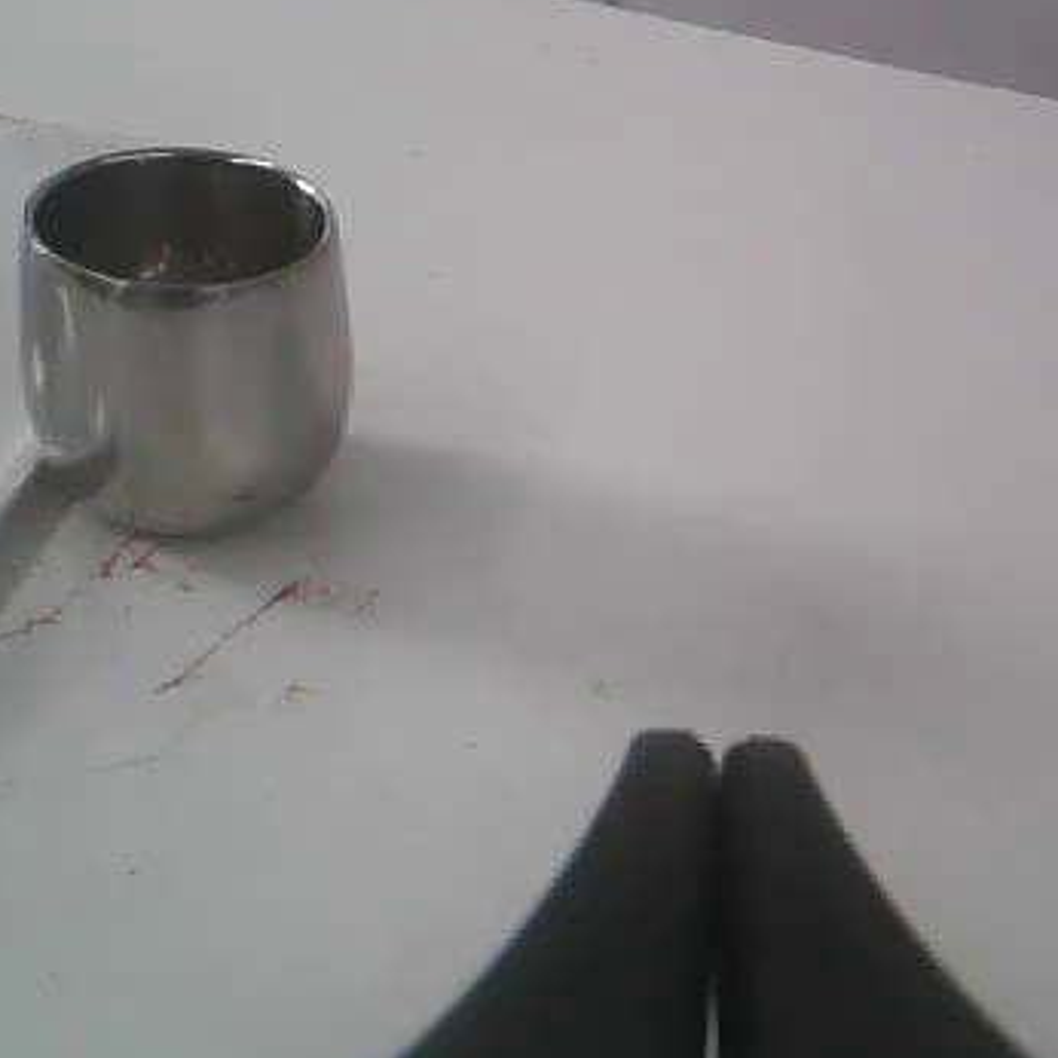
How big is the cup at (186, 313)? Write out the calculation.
True size ≈ 9.8 cm
Opposite edges: (186, 148), (186, 536)
Size in the image = 536 - 148 = 388 px
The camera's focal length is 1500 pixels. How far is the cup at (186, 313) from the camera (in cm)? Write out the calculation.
Distance = focal length × true size / size in the image = 1500 × 9.8 / 388 = 37.9 cm
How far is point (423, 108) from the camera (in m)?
0.630
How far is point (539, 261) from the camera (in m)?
0.537
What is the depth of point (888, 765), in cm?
35.8
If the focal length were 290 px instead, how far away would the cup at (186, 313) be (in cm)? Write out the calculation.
Distance = focal length × true size / size in the image = 290 × 9.8 / 388 = 7.3 cm
